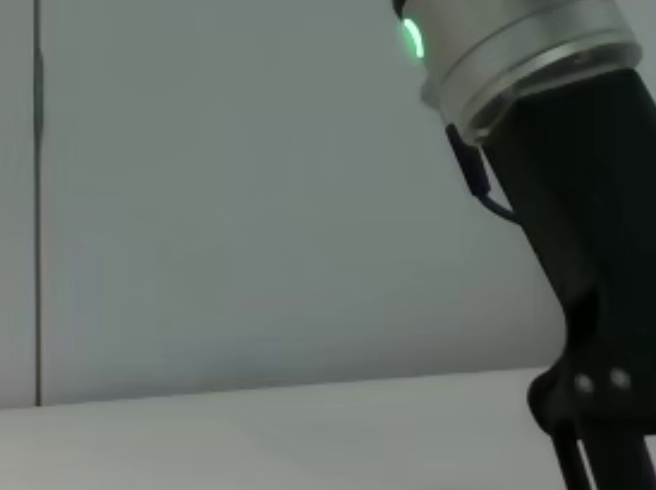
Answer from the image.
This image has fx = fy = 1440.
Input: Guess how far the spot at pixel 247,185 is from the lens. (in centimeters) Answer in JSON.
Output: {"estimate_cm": 84.9}
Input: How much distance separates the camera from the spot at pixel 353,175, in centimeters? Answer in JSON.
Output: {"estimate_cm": 87.9}
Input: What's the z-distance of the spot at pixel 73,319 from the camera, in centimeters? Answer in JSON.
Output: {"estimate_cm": 81.9}
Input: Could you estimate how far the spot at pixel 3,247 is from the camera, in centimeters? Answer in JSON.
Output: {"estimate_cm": 79.4}
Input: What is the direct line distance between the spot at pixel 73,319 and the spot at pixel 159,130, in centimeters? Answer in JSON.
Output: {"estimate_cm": 11.8}
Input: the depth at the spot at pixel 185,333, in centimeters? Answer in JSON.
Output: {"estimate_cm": 85.1}
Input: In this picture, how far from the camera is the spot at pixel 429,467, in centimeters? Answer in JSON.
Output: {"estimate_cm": 72.5}
